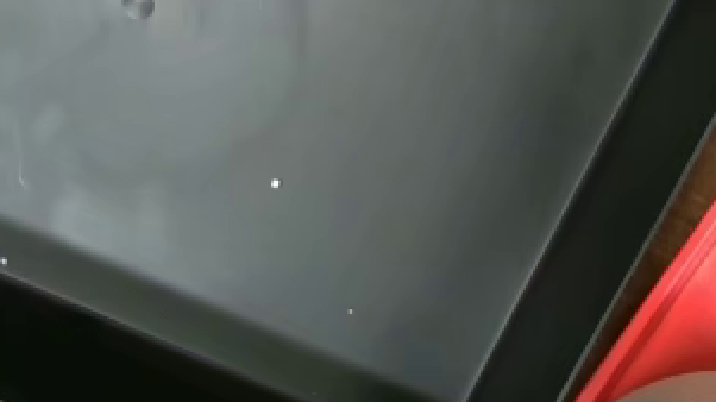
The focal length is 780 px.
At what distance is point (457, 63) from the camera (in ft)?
0.670

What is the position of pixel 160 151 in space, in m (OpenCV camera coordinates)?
(-0.051, -0.013, 0.215)

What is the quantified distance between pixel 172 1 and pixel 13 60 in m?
0.044

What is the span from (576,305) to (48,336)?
0.452 ft

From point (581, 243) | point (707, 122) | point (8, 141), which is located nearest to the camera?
point (707, 122)

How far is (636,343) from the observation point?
8.08 inches

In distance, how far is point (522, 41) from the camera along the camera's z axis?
202 millimetres

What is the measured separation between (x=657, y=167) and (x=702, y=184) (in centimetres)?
3.7

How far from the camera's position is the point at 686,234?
20.7 centimetres

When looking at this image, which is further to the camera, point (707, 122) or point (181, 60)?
point (181, 60)

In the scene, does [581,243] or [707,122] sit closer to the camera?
[707,122]

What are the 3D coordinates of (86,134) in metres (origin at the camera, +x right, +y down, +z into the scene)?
(-0.070, -0.017, 0.216)

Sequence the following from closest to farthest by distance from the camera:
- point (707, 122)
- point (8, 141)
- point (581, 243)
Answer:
point (707, 122) < point (581, 243) < point (8, 141)

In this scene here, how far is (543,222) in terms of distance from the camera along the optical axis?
0.211m

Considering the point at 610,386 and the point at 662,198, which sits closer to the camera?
the point at 662,198

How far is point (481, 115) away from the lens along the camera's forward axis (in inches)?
8.12

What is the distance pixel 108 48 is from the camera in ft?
0.694

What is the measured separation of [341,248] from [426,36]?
2.42 inches

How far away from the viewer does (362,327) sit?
220mm

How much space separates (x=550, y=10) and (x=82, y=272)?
144mm

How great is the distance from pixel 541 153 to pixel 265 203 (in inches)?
2.99

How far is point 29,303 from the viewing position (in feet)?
0.730

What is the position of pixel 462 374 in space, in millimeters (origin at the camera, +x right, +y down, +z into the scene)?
(31, 50, 221)
